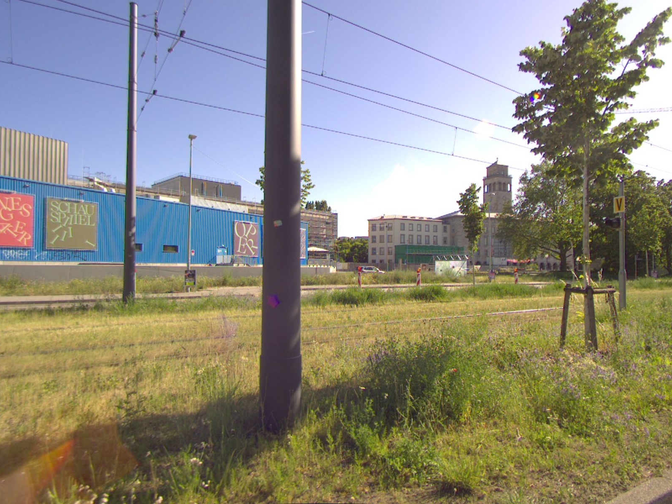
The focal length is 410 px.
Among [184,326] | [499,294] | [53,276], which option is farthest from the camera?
[53,276]

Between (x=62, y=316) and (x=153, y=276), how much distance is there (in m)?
16.2

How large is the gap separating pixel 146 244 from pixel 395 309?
3781 centimetres

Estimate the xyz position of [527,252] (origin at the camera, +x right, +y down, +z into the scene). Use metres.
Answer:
(35.73, 0.06, 78.03)

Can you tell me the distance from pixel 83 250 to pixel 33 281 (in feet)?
60.8

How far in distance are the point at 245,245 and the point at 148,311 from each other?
44324 mm

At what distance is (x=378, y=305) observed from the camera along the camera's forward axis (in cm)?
1488

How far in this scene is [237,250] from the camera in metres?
54.4

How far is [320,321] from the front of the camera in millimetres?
10322

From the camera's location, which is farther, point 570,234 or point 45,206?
point 45,206

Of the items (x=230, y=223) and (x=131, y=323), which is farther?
(x=230, y=223)

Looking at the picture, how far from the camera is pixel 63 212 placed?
3694 centimetres

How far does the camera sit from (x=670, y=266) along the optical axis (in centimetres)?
7323

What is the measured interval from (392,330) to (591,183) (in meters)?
4.67

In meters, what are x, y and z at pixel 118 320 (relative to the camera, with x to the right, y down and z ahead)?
(-5.54, 1.66, 10.37)

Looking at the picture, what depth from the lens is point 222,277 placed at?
2854cm

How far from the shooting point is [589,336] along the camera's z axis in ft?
20.3

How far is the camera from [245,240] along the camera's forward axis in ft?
183

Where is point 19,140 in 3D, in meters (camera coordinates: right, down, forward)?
(-39.29, -13.28, 50.60)

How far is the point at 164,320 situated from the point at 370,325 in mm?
5116

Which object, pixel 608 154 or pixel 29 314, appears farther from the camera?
pixel 29 314

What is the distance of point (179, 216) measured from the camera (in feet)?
155

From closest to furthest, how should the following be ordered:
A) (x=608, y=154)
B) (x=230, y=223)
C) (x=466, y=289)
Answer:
(x=608, y=154) < (x=466, y=289) < (x=230, y=223)
